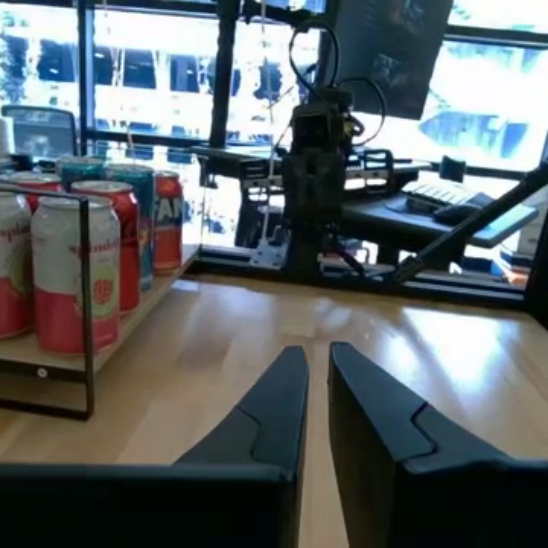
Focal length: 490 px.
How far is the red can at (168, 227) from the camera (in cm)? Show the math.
True size: about 12.1 cm
Opposite edges: (168, 171), (168, 271)
Size in pixels = 271 - 171 = 100 px
Distance from the camera = focal length * true size / size in pixels = 490 * 12.1 / 100 = 59.3 cm
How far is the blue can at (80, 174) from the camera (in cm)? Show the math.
True size: about 4.0 cm
Opposite edges: (58, 174), (102, 174)
Size in pixels = 102 - 58 = 44 px
Distance from the camera = focal length * true size / size in pixels = 490 * 4.0 / 44 = 44.5 cm
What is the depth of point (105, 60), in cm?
320.3
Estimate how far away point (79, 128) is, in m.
3.275
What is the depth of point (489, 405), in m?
0.473
